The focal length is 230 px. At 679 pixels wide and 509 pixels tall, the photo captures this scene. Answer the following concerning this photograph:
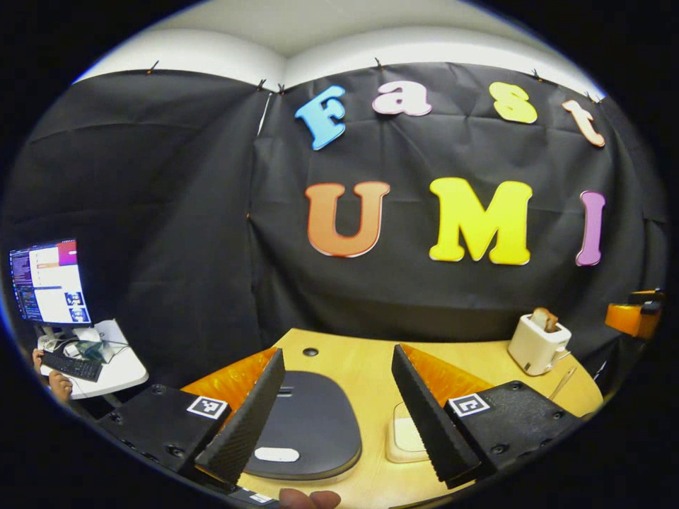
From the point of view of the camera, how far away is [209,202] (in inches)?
31.49

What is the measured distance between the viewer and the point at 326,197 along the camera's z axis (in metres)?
0.810

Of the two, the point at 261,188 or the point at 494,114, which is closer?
the point at 494,114

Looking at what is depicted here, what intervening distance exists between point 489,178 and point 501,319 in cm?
49.1

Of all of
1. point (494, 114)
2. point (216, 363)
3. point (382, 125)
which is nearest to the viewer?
point (494, 114)

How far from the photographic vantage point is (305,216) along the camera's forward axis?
0.846 meters

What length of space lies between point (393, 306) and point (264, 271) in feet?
1.854

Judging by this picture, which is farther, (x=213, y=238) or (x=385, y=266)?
(x=213, y=238)

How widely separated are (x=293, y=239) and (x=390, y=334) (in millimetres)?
526

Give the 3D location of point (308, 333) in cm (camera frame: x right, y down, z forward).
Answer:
(-11.0, 31.2, 73.0)

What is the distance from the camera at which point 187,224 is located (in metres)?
0.734

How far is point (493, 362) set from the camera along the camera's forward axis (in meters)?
0.479

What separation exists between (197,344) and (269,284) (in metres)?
0.461

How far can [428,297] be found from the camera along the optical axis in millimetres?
627

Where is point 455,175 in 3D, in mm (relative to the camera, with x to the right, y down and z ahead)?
(348, -269, 568)

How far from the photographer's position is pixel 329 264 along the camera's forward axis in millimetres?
779

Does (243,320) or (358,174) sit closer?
(358,174)

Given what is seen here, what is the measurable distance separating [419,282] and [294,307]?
1.612 ft

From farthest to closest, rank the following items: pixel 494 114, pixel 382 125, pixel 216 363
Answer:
pixel 216 363
pixel 382 125
pixel 494 114

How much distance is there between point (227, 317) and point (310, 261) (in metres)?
0.499

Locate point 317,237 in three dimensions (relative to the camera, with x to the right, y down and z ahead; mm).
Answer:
(-79, -69, 818)

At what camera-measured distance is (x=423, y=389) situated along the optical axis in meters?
0.086

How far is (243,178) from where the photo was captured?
91.2 centimetres
